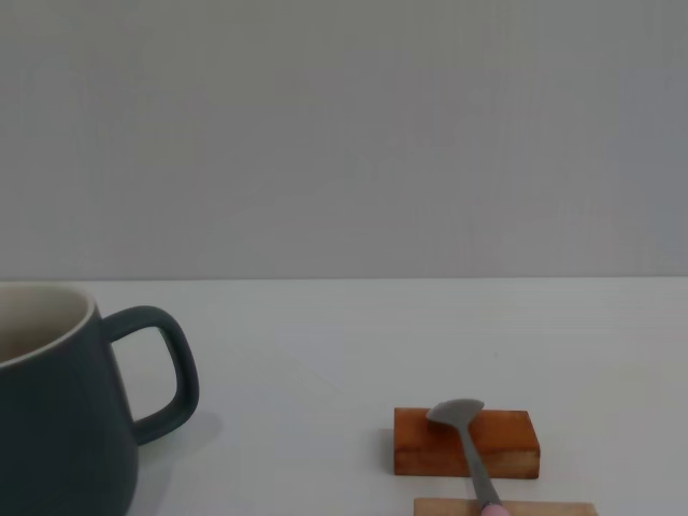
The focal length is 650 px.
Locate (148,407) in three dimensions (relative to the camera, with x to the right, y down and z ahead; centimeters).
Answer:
(-10.3, 7.6, 33.5)

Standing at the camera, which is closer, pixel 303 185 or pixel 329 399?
pixel 329 399

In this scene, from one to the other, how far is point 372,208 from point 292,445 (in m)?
0.216

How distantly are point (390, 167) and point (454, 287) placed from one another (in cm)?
10.0

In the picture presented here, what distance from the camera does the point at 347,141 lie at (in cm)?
45.3

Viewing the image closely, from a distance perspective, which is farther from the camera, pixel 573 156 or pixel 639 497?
pixel 573 156

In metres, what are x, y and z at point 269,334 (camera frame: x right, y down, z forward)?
(-0.052, 0.048, 0.411)

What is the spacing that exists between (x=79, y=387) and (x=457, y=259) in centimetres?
31.8

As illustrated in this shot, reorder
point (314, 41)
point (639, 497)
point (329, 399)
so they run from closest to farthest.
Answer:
point (639, 497), point (329, 399), point (314, 41)

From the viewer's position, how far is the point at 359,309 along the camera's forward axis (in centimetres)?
44.4

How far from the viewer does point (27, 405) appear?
20.4cm

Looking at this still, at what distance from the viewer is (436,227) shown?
1.563 feet

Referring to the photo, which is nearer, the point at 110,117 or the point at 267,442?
the point at 267,442

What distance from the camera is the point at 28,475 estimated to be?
209 mm

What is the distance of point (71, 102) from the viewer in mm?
451

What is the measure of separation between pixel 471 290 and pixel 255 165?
17.9 cm

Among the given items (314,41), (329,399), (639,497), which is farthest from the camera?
(314,41)

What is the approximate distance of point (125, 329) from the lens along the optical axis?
258mm

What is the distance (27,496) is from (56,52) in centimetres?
32.6

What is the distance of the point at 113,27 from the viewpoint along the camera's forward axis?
0.429 meters

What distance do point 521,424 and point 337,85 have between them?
25.5 centimetres

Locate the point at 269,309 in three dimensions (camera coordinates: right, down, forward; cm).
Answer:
(-5.6, 3.4, 44.7)

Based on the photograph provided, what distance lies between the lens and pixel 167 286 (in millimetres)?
493
